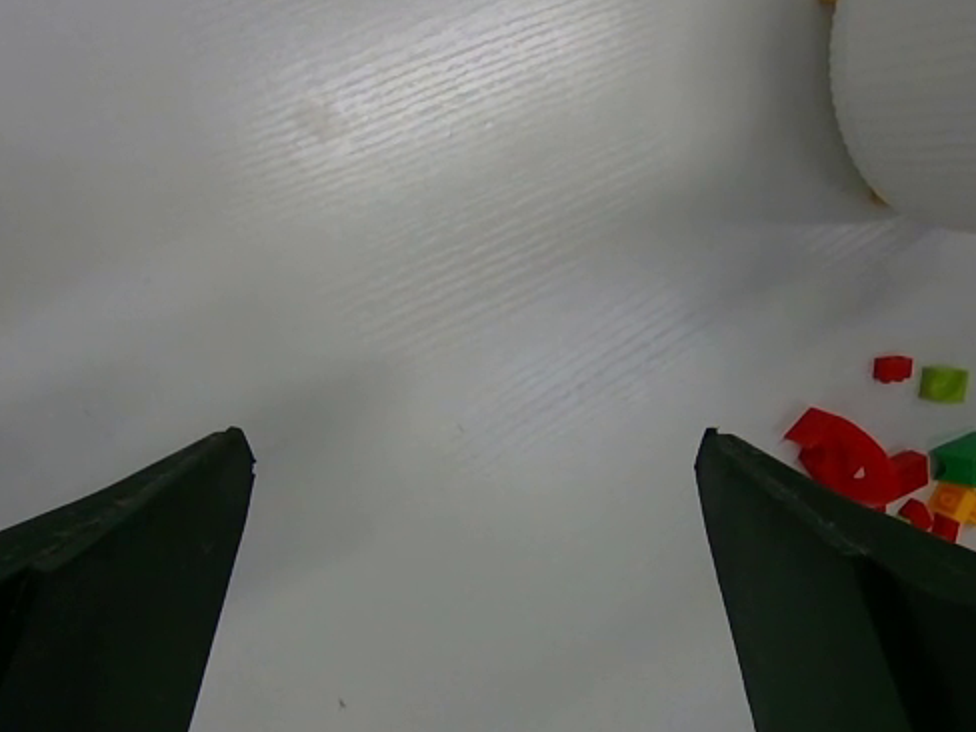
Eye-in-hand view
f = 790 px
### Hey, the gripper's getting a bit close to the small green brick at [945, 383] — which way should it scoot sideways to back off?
left

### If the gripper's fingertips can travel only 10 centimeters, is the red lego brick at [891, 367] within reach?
no

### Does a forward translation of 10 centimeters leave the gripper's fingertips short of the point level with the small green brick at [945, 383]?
yes

